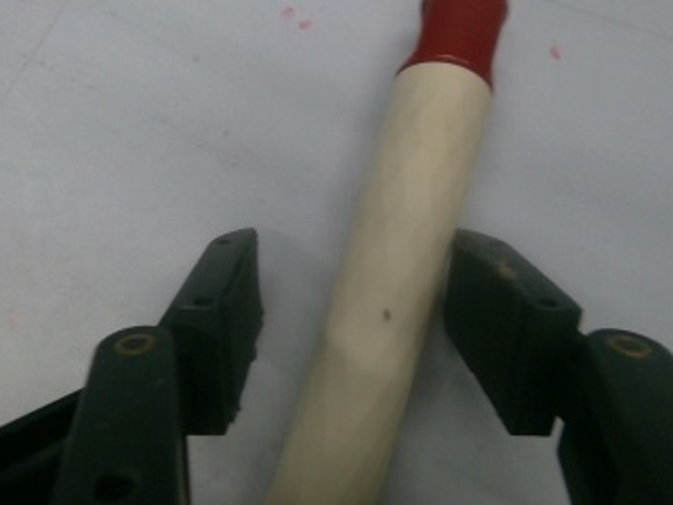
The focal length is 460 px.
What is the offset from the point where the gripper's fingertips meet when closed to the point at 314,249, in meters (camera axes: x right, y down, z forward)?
(-0.009, -0.009, 0.001)

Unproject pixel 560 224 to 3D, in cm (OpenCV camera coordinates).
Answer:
(5.7, -0.7, 11.9)

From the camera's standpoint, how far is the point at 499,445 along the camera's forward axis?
0.105 meters

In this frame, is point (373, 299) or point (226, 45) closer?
point (373, 299)

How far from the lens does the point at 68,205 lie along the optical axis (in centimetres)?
11.2

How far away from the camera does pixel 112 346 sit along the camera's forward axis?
0.064 metres

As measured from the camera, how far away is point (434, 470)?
0.338 ft

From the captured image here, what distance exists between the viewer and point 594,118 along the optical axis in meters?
0.127

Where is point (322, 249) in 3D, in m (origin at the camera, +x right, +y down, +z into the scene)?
(-0.004, -0.001, 0.114)

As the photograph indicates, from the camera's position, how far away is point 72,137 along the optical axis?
0.117 metres

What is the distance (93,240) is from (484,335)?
0.304ft

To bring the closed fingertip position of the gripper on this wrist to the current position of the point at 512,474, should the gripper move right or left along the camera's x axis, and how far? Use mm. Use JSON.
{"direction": "right", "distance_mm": 36}

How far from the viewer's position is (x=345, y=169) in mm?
119

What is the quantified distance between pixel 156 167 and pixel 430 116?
70 millimetres

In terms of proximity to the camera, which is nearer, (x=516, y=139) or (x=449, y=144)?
(x=449, y=144)

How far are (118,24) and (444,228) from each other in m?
0.108

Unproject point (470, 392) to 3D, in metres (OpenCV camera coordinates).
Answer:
(0.031, 0.033, 0.108)

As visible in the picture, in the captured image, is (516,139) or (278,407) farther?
(516,139)

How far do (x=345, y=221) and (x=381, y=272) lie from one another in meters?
0.032

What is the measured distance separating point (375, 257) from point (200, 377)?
3.8 centimetres

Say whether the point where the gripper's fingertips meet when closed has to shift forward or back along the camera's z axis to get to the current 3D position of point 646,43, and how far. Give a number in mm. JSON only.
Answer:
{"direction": "forward", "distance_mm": 22}

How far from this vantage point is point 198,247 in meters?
0.112

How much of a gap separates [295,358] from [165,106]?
0.075 m

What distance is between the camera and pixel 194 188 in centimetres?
11.5

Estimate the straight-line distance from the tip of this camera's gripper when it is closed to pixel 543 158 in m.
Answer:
0.062
